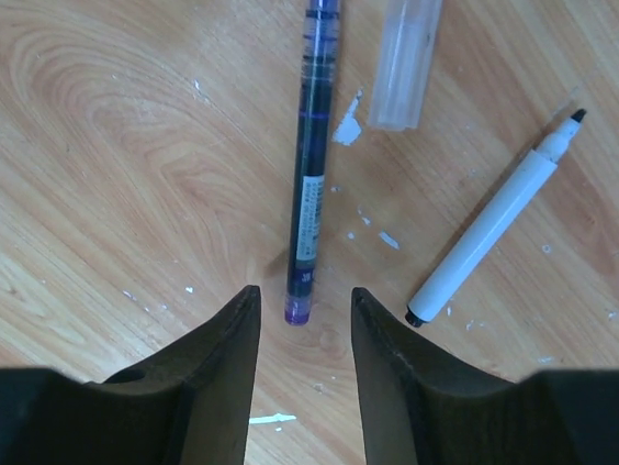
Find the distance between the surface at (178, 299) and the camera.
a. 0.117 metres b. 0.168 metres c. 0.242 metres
b
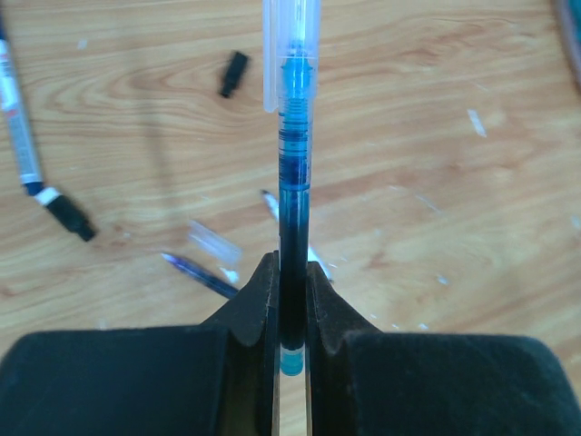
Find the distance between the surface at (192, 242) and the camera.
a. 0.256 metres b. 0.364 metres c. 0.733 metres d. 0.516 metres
a
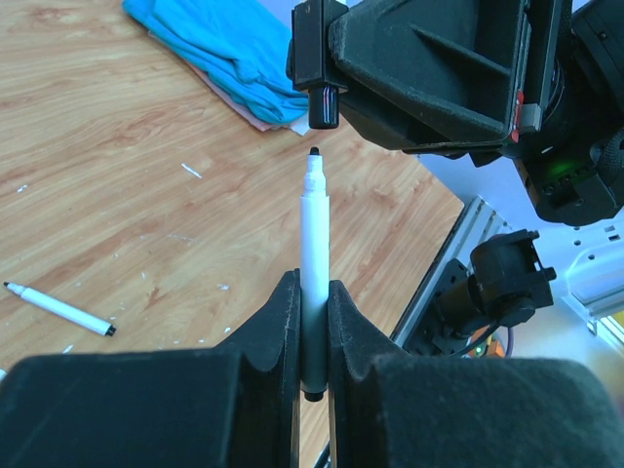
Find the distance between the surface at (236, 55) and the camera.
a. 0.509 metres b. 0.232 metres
a
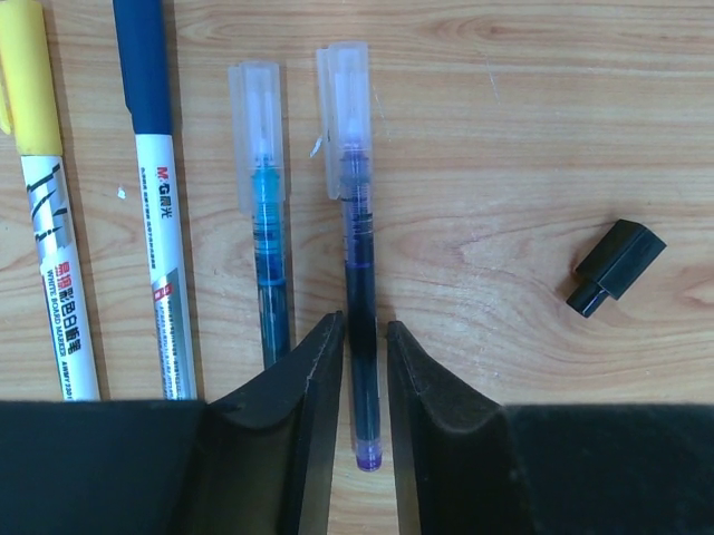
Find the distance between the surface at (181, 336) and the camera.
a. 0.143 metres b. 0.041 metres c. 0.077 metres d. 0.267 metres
a
